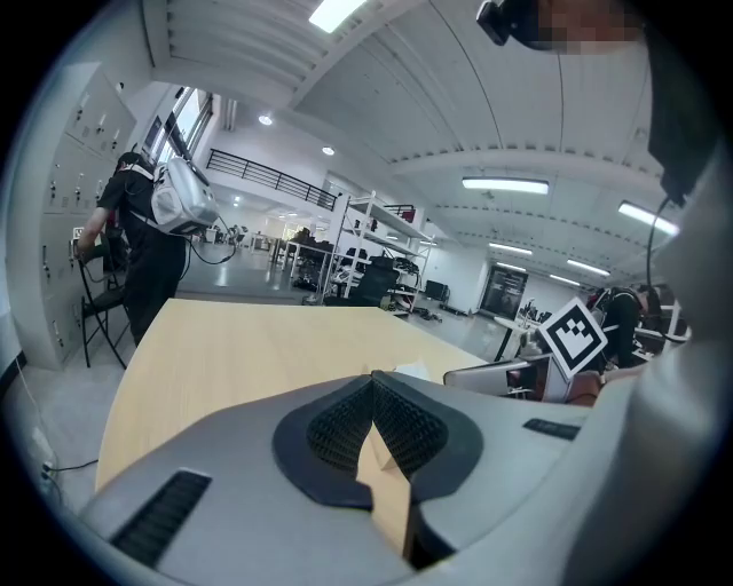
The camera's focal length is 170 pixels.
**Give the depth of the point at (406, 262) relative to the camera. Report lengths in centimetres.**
Roughly 326.9 centimetres.

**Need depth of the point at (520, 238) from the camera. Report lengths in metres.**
Roughly 3.736 metres.

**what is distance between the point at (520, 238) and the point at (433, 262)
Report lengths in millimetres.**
Roughly 2721 millimetres.

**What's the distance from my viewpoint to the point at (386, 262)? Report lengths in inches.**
Roughly 84.2 inches.

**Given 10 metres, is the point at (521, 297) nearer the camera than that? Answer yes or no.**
Yes.

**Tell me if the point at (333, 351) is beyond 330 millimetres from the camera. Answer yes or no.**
Yes.

